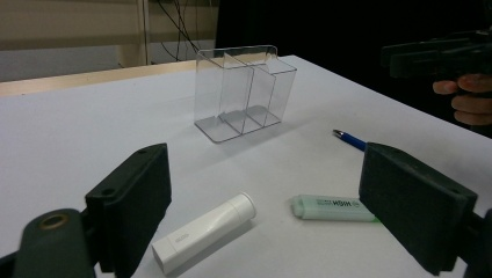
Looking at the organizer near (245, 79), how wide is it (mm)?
134 millimeters
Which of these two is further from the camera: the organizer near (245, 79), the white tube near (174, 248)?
the organizer
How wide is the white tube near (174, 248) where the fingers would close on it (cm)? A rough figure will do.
2 centimeters
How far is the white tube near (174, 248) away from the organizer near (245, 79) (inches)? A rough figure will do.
8 inches
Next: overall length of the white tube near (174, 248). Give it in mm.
87 millimeters
